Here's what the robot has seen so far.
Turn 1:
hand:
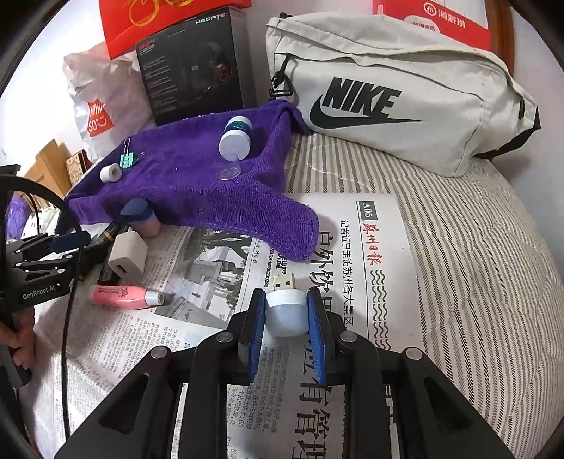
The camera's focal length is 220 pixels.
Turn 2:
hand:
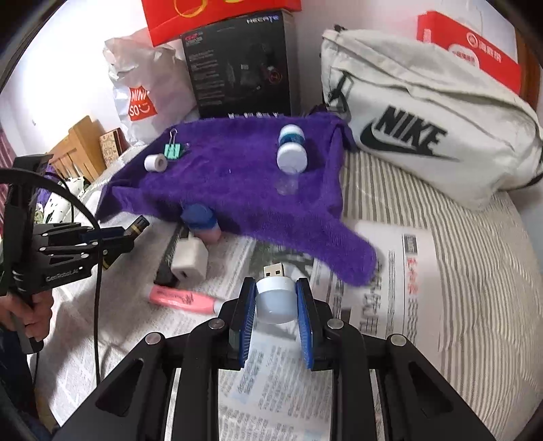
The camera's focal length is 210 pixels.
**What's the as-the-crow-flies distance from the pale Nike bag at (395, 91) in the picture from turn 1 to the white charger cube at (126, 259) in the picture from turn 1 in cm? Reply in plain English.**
Straight-line distance, the pale Nike bag at (395, 91) in the picture from turn 1 to the white charger cube at (126, 259) in the picture from turn 1: 29.7 cm.

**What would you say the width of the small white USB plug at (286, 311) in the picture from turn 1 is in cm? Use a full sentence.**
Side to side, the width of the small white USB plug at (286, 311) in the picture from turn 1 is about 2.1 cm.

